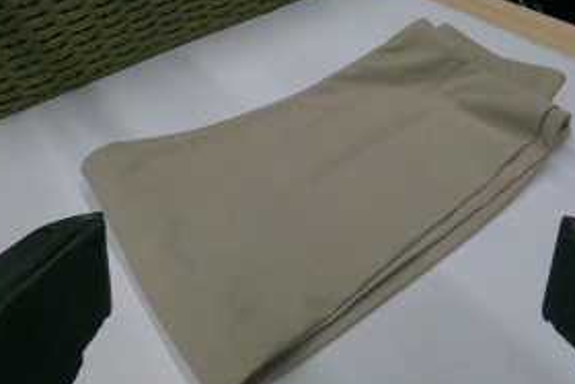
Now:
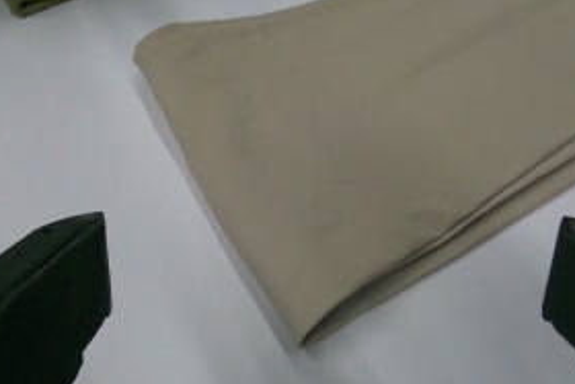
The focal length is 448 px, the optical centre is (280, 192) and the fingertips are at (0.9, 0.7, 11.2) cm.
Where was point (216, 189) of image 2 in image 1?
[152, 286]
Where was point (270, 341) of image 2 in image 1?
out of view
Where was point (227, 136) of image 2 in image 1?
[162, 239]
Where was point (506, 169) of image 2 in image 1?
[381, 257]
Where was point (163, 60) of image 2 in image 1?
[107, 174]
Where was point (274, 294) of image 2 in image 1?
[199, 373]
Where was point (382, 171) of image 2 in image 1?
[287, 263]
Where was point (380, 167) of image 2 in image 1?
[285, 259]
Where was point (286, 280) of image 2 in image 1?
[208, 360]
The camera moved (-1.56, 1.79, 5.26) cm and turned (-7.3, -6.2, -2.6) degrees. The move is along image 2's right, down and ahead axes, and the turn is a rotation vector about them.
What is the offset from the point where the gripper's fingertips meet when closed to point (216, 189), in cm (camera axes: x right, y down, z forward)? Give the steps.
Match in image 1: (152, 286)
Lens distortion: small
Corrected for the turn = (152, 286) rotated by (7.3, 6.2, 2.6) degrees = (202, 222)
Disparity in y = 222 - 189 = 33 px
Pixels from centre = 222 - 192 = 30 px
Depth = (focal length * move down - pixels from centre * move ahead) / disparity = (448 * 1.79 - 30 * 5.26) / 33 = (801.92 - 157.8) / 33 = 644.12 / 33 = 19.5 cm
Right of the camera = (x - centre x) * depth / focal length = (216 - 280) * 19.5 / 448 = -2.8 cm
Down from the camera = (y - centre y) * depth / focal length = (189 - 192) * 19.5 / 448 = -0.1 cm
From the fingertips = (right, down, depth) - fingertips = (-2.8, -0.1, 19.5) - (0.9, 0.7, 11.2) = (-3.7, -0.8, 8.3) cm
Would the fingertips close on that exact spot? no
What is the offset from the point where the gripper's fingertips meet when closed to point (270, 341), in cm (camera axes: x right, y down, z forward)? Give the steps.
Match in image 1: out of view, so can't triangulate
Depth ≈ 16.5 cm
Right of the camera = (x - centre x) * depth / focal length = (270 - 280) * 16.5 / 448 = -0.4 cm
Down from the camera = (y - centre y) * depth / focal length = (341 - 192) * 16.5 / 448 = 5.5 cm
From the fingertips = (right, down, depth) - fingertips = (-0.4, 5.5, 16.5) - (0.9, 0.7, 11.2) = (-1.3, 4.8, 5.3) cm
Would the fingertips close on that exact spot? no
